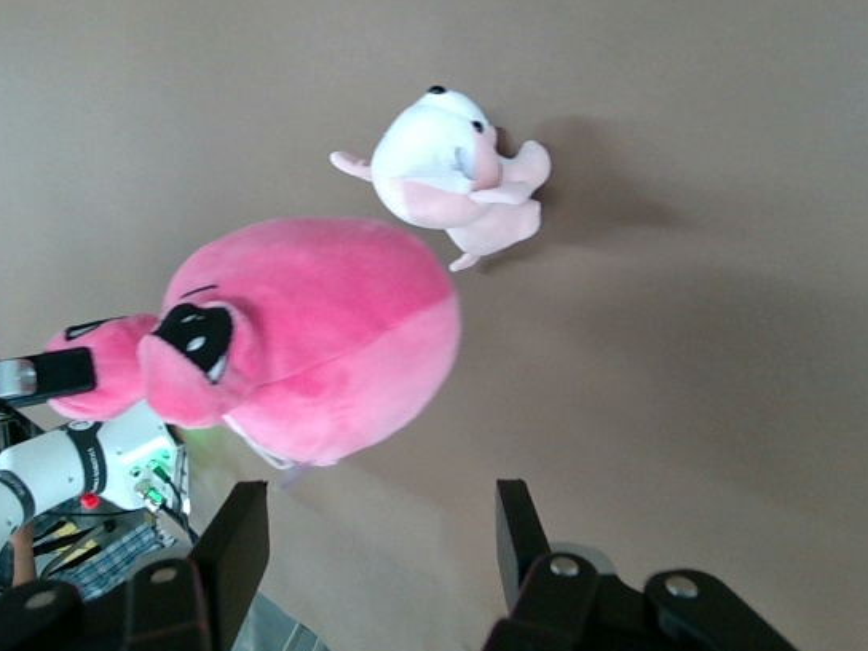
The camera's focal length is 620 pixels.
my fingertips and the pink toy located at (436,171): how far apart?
Estimated at 33.9 cm.
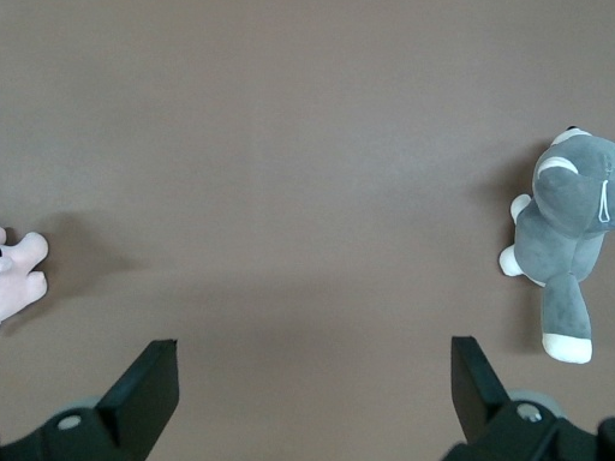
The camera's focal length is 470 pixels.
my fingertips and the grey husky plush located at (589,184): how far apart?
Estimated at 43.0 cm.
